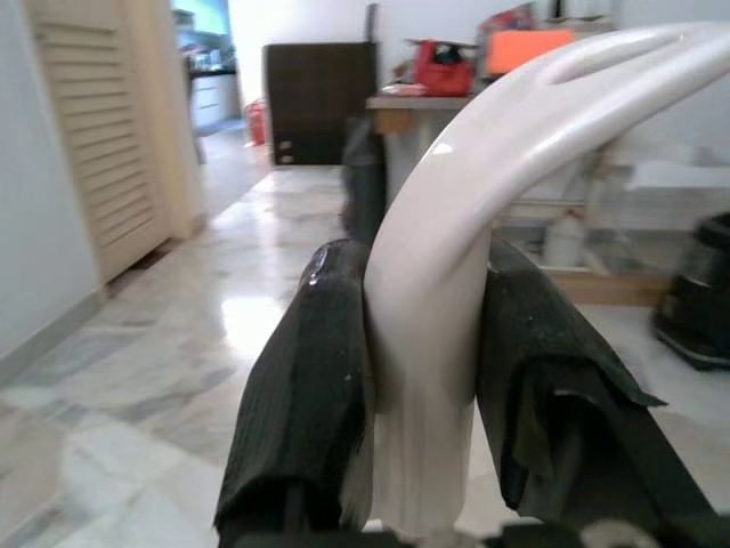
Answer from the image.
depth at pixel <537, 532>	7.7 centimetres.
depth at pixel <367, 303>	7.1 centimetres.
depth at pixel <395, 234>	6.7 centimetres.
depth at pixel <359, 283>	7.4 centimetres.
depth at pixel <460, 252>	6.2 centimetres.
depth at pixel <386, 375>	7.5 centimetres.
